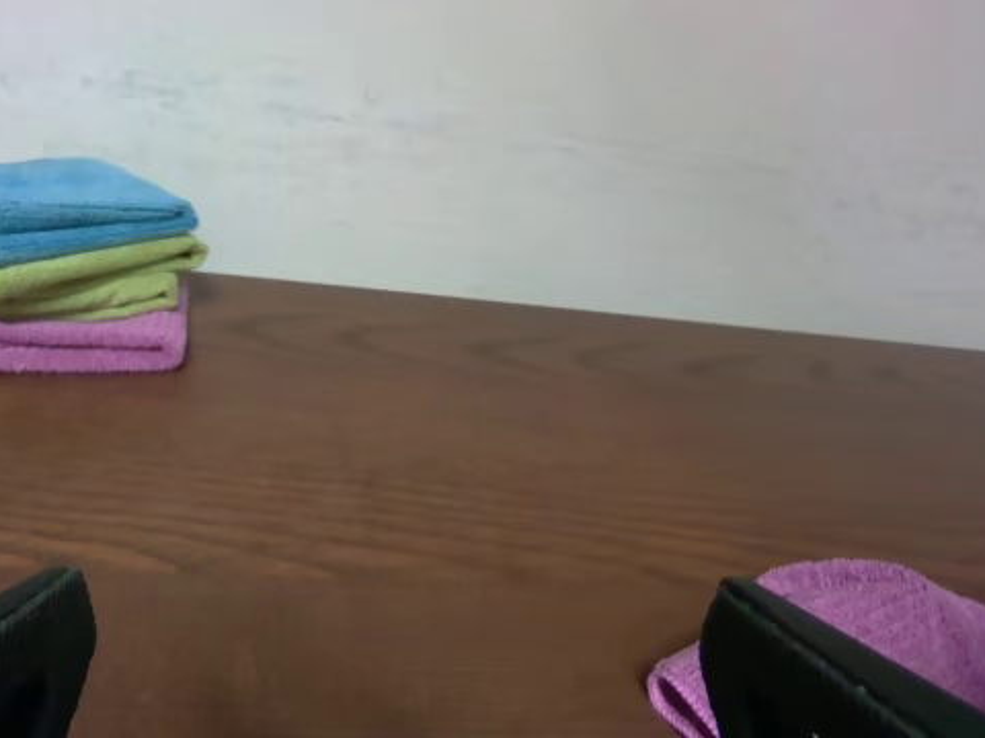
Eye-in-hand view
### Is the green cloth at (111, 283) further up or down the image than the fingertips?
up

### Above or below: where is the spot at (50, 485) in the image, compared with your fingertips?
above

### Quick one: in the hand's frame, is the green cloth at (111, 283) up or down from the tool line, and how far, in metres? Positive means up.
-0.075

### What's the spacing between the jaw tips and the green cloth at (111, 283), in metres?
0.420

